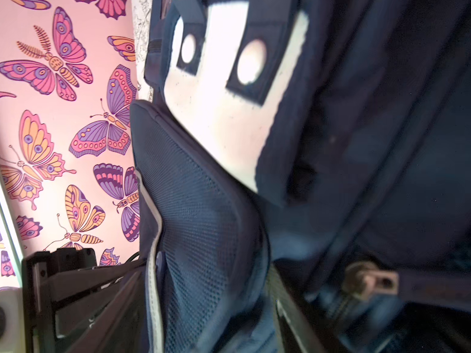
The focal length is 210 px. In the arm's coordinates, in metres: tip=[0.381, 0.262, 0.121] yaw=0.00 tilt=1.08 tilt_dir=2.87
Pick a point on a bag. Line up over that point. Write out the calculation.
Bag: at (286, 82)
Where the gripper would land: (217, 277)
Gap right in the picture ≈ 0.021 m
Gap up in the picture ≈ 0.081 m
Picture right, in the arm's axes = (cos(yaw), sin(yaw)) = (cos(0.00), sin(0.00)) = (1.000, 0.000)
Picture up, in the arm's axes = (-sin(yaw), cos(yaw)) = (0.000, 1.000)
Move = gap right × picture right + gap up × picture up = 0.021 × (1.000, 0.000) + 0.081 × (0.000, 1.000) = (0.021, 0.081) m
Target = tip + move = (0.381, 0.262) + (0.021, 0.081) = (0.402, 0.343) m
Length of the move = √(0.021² + 0.081²) = 0.084 m
Lined up before moving (within 0.02 m)? 0.084 ≥ 0.02, so no
